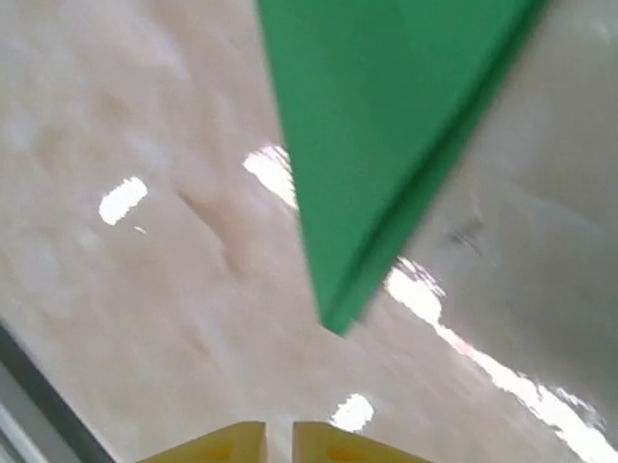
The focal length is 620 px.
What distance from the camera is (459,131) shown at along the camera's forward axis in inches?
4.53

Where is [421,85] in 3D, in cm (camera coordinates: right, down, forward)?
(2.1, -2.7, 11.6)

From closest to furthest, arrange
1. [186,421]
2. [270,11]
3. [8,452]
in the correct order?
[270,11] → [186,421] → [8,452]

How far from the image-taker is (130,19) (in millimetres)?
148

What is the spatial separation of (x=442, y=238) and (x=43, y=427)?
0.528 feet

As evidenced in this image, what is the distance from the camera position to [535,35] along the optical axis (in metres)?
0.106

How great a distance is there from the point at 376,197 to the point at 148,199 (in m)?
0.063

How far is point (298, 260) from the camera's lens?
13.8cm

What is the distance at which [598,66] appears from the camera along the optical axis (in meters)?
0.102

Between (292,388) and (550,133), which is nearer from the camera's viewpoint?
(550,133)

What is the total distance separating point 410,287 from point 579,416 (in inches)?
1.49

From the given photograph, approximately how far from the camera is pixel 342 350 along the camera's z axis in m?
0.137

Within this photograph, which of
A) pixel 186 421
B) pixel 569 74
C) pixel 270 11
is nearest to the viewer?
pixel 569 74

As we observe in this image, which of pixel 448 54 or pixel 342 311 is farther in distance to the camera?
pixel 342 311

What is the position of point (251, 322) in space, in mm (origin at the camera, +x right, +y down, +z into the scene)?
(-14, 21, 148)

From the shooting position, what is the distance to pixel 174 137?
0.487ft

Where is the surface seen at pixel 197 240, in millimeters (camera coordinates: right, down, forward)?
(-27, 2, 151)

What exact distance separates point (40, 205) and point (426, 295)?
4.63 inches

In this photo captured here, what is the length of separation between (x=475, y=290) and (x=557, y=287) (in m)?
0.015

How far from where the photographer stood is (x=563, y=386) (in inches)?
4.52

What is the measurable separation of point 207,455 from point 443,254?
0.204 feet

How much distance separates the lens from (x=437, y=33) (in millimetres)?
113

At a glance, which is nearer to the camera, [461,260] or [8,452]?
[461,260]
